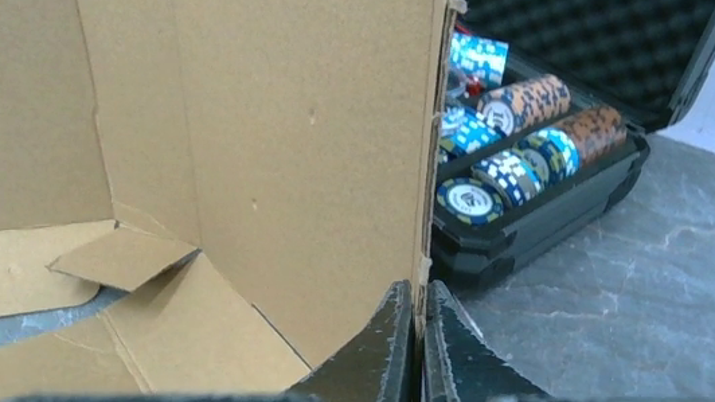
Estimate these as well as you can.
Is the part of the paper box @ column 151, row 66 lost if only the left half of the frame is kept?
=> No
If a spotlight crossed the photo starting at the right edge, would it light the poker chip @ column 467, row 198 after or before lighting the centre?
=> Before
